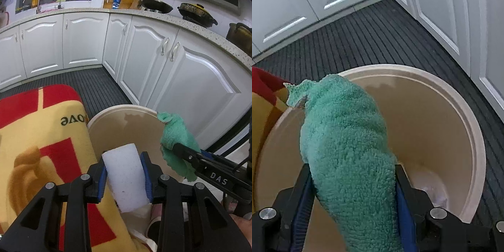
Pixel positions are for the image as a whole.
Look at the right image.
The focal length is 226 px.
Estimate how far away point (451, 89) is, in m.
0.224
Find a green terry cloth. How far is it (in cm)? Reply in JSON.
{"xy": [346, 140], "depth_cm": 10.9}
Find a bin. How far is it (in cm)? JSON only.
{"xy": [466, 118], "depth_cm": 20.1}
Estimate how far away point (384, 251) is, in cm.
9.1
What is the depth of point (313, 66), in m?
1.151
